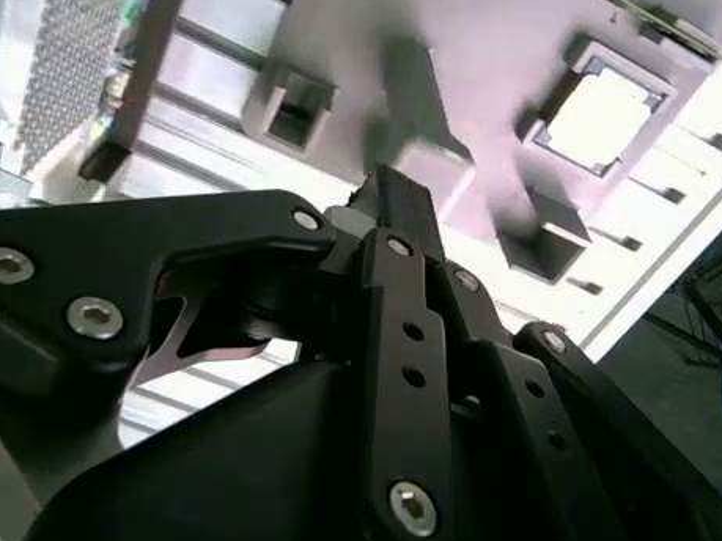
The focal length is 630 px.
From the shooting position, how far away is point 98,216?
0.297ft

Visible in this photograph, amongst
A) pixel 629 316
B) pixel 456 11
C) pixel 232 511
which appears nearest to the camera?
pixel 232 511

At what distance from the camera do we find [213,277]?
102 millimetres

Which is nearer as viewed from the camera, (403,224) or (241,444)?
(241,444)

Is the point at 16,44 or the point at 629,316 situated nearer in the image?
the point at 16,44

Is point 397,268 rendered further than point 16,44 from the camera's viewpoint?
No

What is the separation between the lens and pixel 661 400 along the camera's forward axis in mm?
1600

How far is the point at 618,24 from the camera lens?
12.52 inches

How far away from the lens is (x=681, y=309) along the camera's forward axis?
1.33m

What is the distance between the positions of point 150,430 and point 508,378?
0.47 meters

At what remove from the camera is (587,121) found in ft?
1.09

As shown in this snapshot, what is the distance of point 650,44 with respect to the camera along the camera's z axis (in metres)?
0.32

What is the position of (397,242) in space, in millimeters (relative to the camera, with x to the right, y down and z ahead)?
(7, -6, 128)

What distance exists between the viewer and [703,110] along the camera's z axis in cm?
35.1

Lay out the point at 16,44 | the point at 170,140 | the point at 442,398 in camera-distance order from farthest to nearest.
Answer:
the point at 170,140
the point at 16,44
the point at 442,398

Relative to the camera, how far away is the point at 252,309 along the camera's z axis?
115 mm

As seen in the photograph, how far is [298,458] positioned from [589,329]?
0.41 metres

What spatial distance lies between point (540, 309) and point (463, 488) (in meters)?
0.37

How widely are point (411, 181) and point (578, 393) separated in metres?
0.07

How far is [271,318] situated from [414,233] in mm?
41

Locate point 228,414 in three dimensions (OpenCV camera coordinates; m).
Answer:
(-0.016, 0.017, 0.076)

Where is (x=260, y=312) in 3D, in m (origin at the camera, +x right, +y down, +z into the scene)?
(-0.019, 0.008, 0.116)

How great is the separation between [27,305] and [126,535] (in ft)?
0.10
